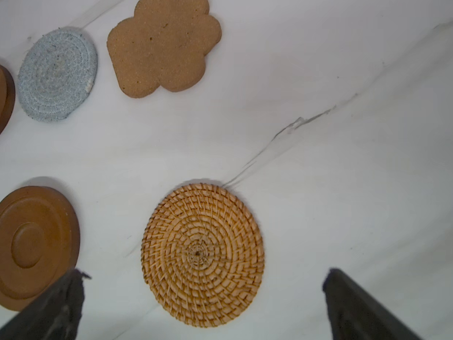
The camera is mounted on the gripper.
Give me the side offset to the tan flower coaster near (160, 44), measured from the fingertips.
Should be 46 mm to the left.
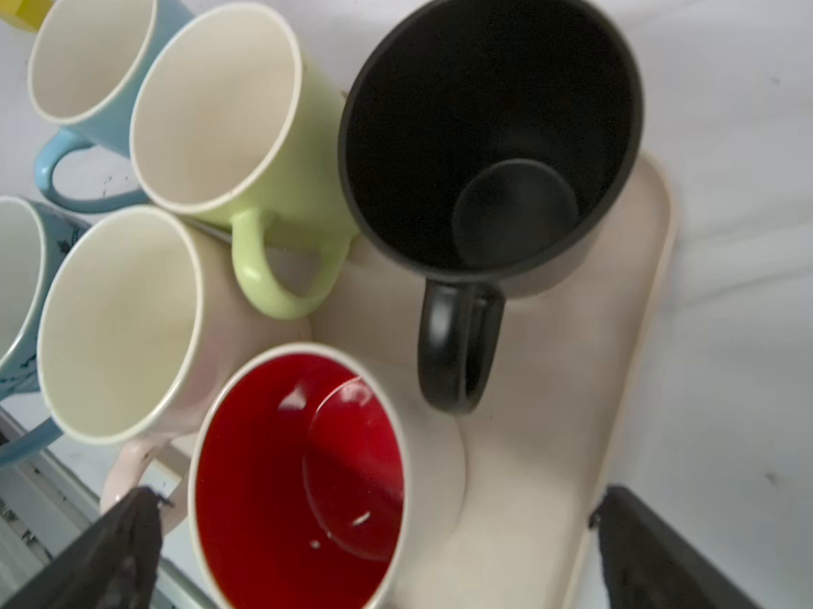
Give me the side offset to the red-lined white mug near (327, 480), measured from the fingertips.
Should be 25 mm to the left.
